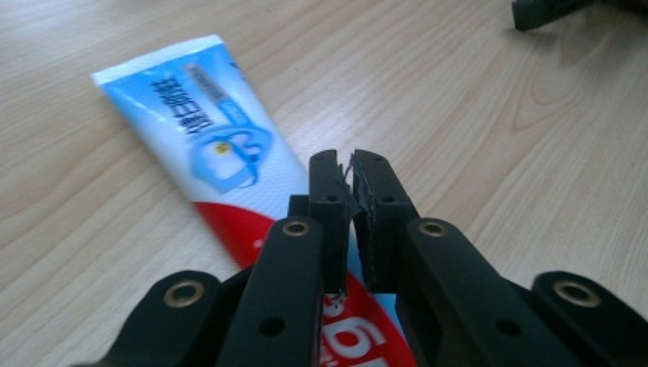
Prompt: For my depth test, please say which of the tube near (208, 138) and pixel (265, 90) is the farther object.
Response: Pixel (265, 90).

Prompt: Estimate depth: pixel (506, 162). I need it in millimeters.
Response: 169 mm.

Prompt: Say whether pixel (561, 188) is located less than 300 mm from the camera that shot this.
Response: Yes.

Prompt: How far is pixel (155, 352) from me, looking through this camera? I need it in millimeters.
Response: 48 mm.

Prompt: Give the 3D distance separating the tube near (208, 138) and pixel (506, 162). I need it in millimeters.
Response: 145 mm.

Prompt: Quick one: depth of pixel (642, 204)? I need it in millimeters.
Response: 172 mm.

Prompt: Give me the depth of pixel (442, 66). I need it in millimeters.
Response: 190 mm.

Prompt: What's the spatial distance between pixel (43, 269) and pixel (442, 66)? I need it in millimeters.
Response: 209 mm.

